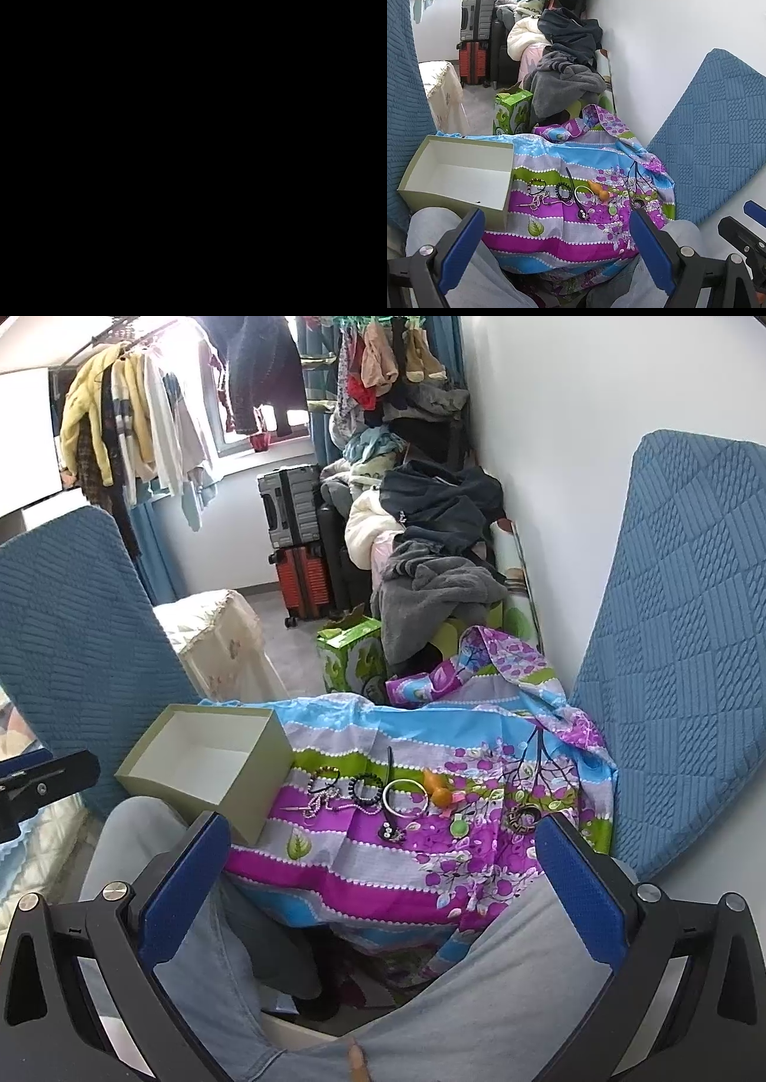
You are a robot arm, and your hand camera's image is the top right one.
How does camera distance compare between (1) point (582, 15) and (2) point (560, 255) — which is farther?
(1) point (582, 15)

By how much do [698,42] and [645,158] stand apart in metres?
0.474

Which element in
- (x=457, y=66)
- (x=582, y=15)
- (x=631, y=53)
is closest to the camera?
(x=631, y=53)

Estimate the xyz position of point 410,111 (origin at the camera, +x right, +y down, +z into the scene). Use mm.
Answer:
(-406, -109, 352)

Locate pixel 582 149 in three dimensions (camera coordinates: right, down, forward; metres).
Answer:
(0.018, -0.013, 0.636)

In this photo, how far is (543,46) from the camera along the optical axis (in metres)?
0.993

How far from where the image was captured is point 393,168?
0.907 feet

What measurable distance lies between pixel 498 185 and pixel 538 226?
0.152 metres

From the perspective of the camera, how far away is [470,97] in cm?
144.0

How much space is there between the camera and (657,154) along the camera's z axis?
26.17 inches

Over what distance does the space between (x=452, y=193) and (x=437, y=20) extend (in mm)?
2167

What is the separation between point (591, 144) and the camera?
0.842 metres

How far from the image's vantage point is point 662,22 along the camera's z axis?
649mm

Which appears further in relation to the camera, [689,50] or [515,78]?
[515,78]

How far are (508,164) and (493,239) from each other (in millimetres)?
198

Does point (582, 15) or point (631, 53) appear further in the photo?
point (582, 15)

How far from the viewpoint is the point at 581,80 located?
0.818m

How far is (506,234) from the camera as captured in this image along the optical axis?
1.277ft

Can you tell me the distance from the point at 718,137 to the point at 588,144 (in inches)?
20.67

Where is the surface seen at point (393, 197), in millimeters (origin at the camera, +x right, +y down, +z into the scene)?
(-369, 89, 263)

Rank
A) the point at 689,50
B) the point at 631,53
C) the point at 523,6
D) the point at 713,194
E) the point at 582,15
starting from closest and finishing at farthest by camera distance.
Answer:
the point at 713,194 → the point at 689,50 → the point at 631,53 → the point at 523,6 → the point at 582,15

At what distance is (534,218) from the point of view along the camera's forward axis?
434mm

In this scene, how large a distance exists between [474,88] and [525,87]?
2.747 ft
